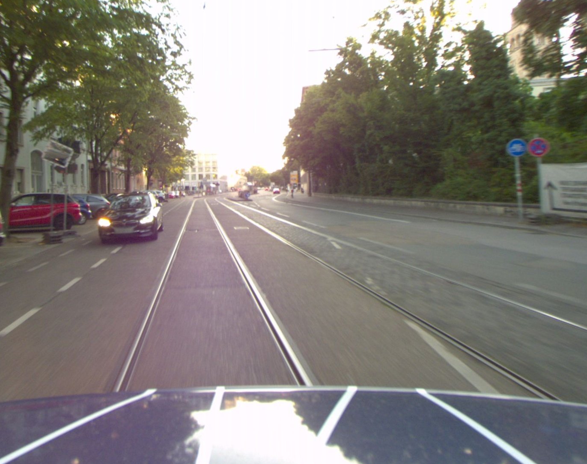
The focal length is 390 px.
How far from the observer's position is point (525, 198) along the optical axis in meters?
17.6

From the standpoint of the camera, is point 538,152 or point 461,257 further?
point 538,152

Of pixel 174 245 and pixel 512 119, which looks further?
pixel 512 119

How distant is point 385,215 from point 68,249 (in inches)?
641

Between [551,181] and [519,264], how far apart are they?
712 cm

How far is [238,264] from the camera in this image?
8565 mm

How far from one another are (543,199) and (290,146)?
28383mm

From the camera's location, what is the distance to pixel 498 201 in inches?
777

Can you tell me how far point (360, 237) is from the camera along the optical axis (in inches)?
500

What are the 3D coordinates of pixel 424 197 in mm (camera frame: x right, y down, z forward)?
(7689, -2258, 25989)

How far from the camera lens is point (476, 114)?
66.5 feet

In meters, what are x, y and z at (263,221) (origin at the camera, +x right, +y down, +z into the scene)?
(-1.60, -0.51, 18.60)

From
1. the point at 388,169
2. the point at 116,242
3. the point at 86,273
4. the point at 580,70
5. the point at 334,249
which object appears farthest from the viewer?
the point at 388,169

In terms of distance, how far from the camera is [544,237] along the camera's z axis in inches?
530

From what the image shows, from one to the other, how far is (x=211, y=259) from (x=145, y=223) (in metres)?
3.65

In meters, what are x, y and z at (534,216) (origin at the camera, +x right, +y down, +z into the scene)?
(8.74, -0.70, 16.68)

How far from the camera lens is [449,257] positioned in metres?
9.55

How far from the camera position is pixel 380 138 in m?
23.3

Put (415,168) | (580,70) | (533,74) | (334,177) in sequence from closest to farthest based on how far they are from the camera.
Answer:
(580,70)
(533,74)
(415,168)
(334,177)

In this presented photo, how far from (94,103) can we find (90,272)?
15.2m

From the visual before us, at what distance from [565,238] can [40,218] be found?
57.6 ft

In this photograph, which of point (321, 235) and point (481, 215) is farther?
point (481, 215)

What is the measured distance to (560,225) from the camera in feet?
49.8
